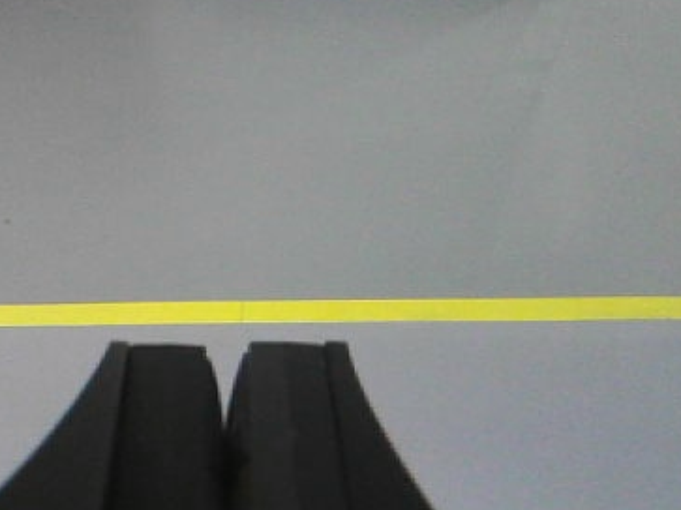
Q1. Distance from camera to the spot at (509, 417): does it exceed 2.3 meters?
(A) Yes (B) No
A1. (B) No

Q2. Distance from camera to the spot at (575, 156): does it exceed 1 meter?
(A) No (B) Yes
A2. (B) Yes

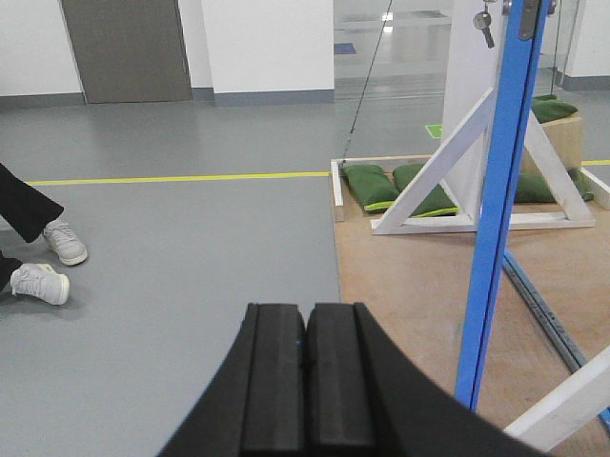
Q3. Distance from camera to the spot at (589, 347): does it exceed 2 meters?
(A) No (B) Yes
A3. (A) No

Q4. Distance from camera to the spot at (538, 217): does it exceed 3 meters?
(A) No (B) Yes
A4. (A) No

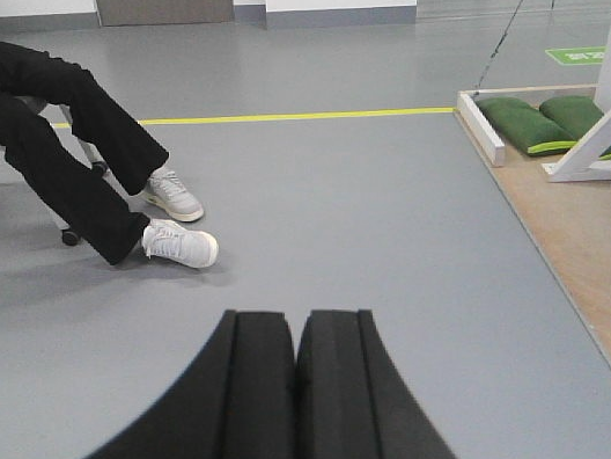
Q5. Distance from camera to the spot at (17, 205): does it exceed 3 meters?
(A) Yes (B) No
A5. (B) No

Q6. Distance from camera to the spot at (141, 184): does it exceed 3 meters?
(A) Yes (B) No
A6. (B) No

